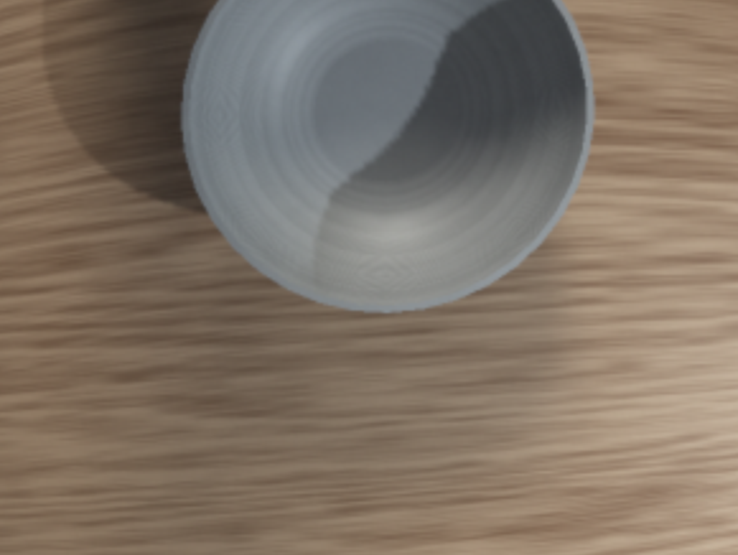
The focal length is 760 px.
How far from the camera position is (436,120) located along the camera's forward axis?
336mm

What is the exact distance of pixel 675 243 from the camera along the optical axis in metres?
0.35

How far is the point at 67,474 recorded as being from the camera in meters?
0.38

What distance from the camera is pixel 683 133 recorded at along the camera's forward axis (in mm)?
339

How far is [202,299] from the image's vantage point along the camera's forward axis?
14.11 inches

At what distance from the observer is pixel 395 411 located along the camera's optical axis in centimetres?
37.1

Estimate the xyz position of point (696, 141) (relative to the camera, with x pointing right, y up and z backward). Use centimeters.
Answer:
(15.4, 7.1, -34.0)

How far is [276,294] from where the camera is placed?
1.174ft

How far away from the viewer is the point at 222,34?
29.2 cm

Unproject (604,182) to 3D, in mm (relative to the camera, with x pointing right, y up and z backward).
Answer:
(109, 47, -345)
